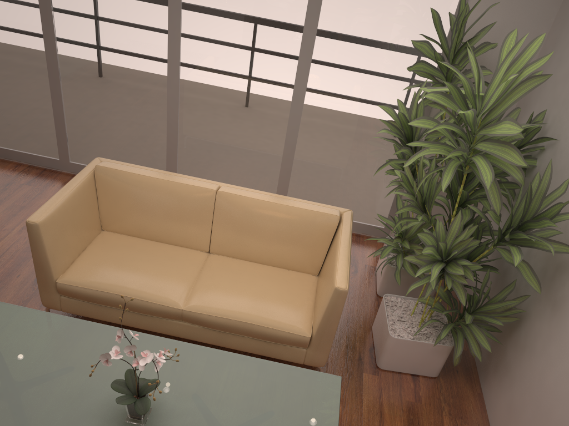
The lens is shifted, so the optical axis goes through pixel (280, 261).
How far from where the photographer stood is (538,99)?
130 inches

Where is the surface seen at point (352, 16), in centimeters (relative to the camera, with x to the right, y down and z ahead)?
(51, -174, 350)

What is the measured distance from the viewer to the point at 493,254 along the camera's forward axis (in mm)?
3510

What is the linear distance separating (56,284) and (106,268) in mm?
290

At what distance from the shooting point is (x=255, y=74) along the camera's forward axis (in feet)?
12.6

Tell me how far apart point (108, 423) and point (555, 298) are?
2.27m

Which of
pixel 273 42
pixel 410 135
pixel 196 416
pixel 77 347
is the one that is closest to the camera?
pixel 196 416

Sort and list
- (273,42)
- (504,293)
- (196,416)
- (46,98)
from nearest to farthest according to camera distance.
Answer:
(196,416)
(504,293)
(273,42)
(46,98)

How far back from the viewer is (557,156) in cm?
289

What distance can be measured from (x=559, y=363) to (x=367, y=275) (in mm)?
1797

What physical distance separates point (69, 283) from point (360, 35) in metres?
2.63

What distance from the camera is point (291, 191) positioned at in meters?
4.38

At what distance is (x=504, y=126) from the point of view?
206cm

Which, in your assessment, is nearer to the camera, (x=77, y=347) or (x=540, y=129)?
(x=77, y=347)

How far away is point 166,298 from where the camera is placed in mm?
2868

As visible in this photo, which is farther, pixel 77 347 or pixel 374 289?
pixel 374 289

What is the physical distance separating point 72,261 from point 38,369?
990mm

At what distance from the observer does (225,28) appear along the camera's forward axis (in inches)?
145

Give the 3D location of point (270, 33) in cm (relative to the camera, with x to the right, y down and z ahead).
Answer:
(-8, -169, 365)

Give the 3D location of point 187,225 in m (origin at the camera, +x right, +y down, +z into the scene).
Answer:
(-0.61, -0.23, 3.21)

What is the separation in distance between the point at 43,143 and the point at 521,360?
425 cm

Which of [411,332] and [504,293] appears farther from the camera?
[411,332]

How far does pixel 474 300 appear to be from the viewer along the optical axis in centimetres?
282
